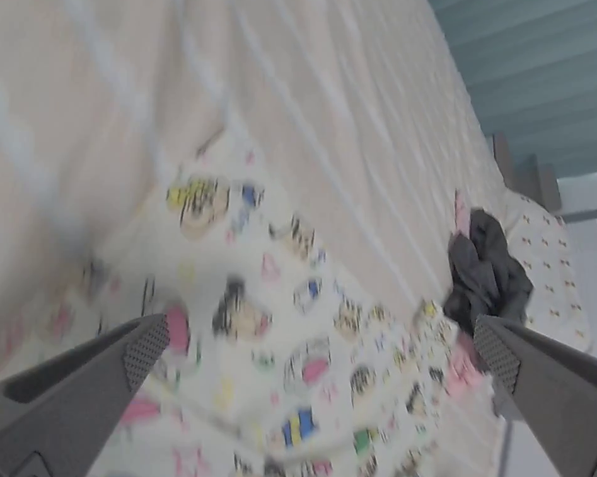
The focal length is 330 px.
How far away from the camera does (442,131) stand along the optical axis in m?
0.695

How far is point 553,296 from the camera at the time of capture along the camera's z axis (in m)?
0.996

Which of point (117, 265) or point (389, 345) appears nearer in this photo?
point (117, 265)

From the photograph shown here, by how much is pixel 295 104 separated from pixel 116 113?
185 millimetres

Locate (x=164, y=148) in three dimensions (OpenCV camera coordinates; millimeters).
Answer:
(-92, -58, 209)

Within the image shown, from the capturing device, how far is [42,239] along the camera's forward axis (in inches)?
6.12

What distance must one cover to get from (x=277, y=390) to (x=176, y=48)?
0.907 feet

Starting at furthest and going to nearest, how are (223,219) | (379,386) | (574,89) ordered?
(574,89) > (379,386) > (223,219)

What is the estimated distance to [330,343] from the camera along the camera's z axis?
321 mm

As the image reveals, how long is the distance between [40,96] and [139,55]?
0.236 ft

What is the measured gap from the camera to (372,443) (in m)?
0.377

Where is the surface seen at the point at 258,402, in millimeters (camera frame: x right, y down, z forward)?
(-31, 127, 247)

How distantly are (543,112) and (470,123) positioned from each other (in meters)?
0.708

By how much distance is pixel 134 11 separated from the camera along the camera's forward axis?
0.181 metres

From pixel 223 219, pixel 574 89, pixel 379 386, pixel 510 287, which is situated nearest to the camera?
pixel 223 219

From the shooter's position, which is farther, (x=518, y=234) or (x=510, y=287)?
(x=518, y=234)

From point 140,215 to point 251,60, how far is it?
0.583ft

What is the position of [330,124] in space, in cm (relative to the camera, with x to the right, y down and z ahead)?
(3.6, -13.0, 35.6)

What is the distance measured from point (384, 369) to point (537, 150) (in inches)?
66.15

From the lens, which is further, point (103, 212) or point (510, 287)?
point (510, 287)

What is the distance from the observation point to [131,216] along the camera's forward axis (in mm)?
191

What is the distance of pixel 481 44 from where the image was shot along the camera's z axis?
1100mm

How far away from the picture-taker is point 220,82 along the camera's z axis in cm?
24.3
